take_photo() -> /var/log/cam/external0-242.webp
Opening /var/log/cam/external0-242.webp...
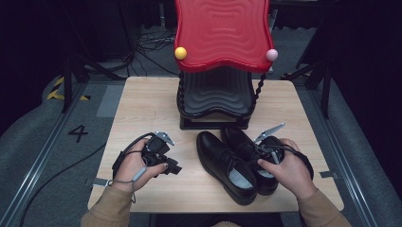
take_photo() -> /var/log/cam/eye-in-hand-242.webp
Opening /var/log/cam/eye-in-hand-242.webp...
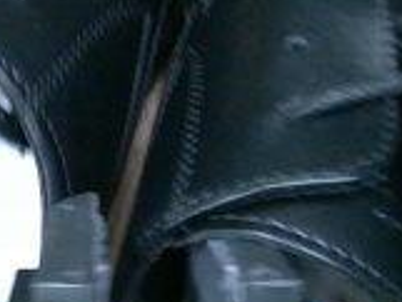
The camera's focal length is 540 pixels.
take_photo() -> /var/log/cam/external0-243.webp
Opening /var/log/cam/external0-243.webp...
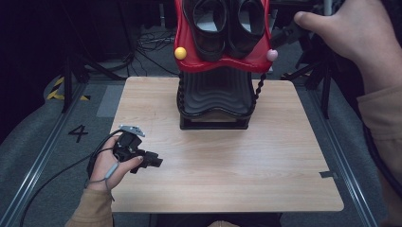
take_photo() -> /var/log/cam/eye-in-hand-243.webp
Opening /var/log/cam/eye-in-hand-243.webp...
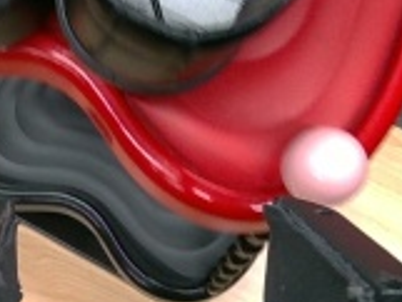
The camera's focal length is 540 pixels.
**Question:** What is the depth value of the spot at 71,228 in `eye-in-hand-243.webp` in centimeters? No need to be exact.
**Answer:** Its depth is about 52 cm.

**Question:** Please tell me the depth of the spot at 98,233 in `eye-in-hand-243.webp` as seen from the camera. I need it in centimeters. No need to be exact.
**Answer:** Depth: 44 cm.

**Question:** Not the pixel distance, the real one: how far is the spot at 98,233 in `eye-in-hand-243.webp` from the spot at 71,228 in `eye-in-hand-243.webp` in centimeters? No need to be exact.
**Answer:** Straight line: 9 cm.

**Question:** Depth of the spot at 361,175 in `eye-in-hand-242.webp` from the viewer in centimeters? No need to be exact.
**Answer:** That's 9 cm.

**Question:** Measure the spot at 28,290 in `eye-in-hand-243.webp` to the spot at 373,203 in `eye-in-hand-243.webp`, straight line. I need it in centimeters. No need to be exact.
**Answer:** It comes to 36 cm.

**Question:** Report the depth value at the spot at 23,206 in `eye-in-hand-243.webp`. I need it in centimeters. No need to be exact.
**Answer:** Estimated at 44 cm.

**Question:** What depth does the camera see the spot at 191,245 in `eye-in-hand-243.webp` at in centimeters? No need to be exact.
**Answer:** Maybe 44 cm.

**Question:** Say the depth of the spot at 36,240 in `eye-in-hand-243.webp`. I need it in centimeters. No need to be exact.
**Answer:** That's 52 cm.

